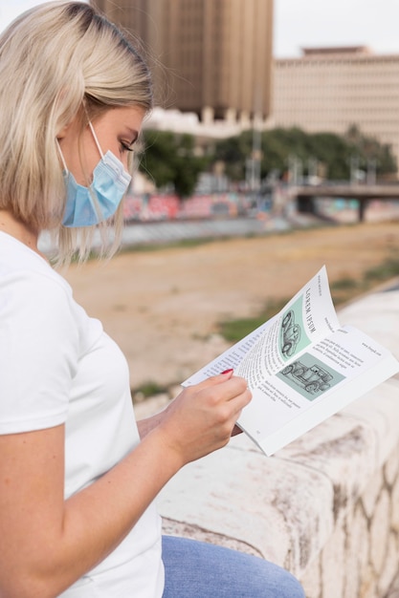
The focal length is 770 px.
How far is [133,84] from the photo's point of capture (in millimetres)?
1302

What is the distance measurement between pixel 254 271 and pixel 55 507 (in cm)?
2723

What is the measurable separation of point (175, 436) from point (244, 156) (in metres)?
67.7

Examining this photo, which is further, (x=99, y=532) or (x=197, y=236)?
(x=197, y=236)

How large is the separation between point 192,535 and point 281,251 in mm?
34444

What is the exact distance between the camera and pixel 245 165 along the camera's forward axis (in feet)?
221

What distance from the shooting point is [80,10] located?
1.28 metres

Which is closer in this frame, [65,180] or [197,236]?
[65,180]

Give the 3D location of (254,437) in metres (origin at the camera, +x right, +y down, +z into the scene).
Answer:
(0.10, 0.25, 1.40)

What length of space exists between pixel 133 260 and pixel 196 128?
43.7m

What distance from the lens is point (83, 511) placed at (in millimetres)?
1079

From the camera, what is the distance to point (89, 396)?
115cm

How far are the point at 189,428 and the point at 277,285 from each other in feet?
77.2

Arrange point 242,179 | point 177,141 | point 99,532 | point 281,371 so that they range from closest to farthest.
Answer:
1. point 99,532
2. point 281,371
3. point 177,141
4. point 242,179

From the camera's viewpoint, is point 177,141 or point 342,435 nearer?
point 342,435

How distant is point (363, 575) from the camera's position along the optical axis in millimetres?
2545

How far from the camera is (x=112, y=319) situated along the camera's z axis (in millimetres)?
17969

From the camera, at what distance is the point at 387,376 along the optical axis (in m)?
1.39

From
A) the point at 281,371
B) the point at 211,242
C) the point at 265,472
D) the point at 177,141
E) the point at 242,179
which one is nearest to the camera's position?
the point at 281,371

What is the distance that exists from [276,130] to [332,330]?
78.7 m

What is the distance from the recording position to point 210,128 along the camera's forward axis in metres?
75.1

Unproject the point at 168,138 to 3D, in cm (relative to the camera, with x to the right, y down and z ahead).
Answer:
(-175, -915, 4422)

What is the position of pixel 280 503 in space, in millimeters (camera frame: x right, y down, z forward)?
(217, 547, 2064)
